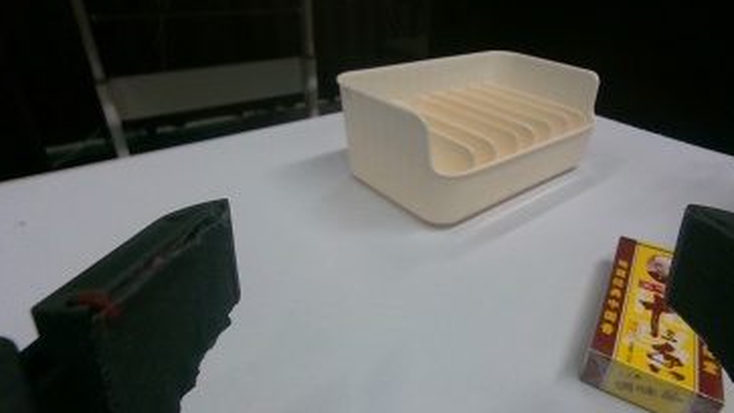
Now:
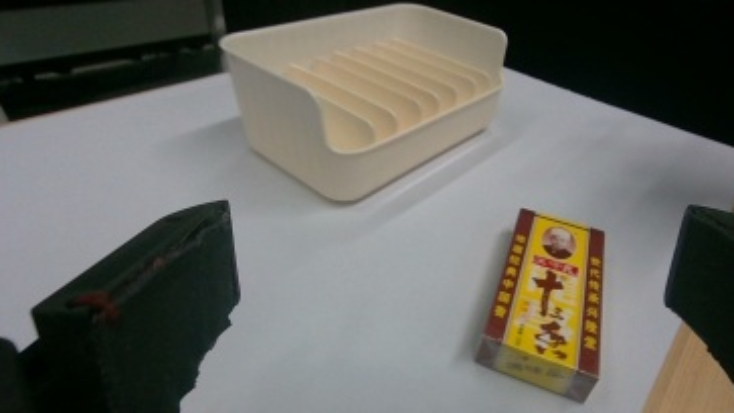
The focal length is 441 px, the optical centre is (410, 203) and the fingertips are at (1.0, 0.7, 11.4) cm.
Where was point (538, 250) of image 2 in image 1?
[643, 275]
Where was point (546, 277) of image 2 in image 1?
[654, 300]
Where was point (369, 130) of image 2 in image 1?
[469, 155]
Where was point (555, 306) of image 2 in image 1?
[666, 329]
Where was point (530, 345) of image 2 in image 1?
[643, 363]
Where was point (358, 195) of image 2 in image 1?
[455, 219]
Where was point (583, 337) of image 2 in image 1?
[701, 361]
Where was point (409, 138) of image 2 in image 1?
[506, 167]
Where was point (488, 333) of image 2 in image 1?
[595, 347]
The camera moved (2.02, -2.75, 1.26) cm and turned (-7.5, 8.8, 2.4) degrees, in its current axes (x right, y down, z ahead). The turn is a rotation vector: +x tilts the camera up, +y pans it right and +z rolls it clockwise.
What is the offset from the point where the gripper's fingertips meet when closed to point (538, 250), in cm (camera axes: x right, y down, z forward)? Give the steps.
In image 1: (643, 275)
Lens distortion: small
Corrected for the turn = (643, 275) rotated by (7.5, -8.8, -2.4) degrees = (562, 206)
Shift in y = 206 − 250 = -44 px
Pixels from centre = 206 − 203 = 3 px
Depth = (focal length × move down − pixels from centre × move ahead) / shift = (441 × (-2.75) − 3 × 1.26) / (-44) = (-1212.75 − 3.78) / (-44) = -1216.53 / (-44) = 27.6 cm
Right of the camera = (x − centre x) × depth / focal length = (538 − 410) × 27.6 / 441 = 8.0 cm
Down from the camera = (y − centre y) × depth / focal length = (250 − 203) × 27.6 / 441 = 2.9 cm
From the fingertips = (right, down, depth) − fingertips = (8.0, 2.9, 27.6) − (1.0, 0.7, 11.4) = (7.0, 2.2, 16.2) cm
Between the fingers? no
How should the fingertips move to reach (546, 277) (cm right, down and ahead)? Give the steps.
In image 1: (654, 300)
Lens distortion: small
Corrected for the turn = (654, 300) rotated by (7.5, -8.8, -2.4) degrees = (571, 228)
Shift in y = 228 − 277 = -49 px
Pixels from centre = 228 − 203 = 25 px
Depth = (focal length × move down − pixels from centre × move ahead) / shift = (441 × (-2.75) − 25 × 1.26) / (-49) = (-1212.75 − 31.5) / (-49) = -1244.25 / (-49) = 25.4 cm
Right of the camera = (x − centre x) × depth / focal length = (546 − 410) × 25.4 / 441 = 7.8 cm
Down from the camera = (y − centre y) × depth / focal length = (277 − 203) × 25.4 / 441 = 4.3 cm
From the fingertips = (right, down, depth) − fingertips = (7.8, 4.3, 25.4) − (1.0, 0.7, 11.4) = (6.8, 3.6, 14.0) cm
Between the fingers? no
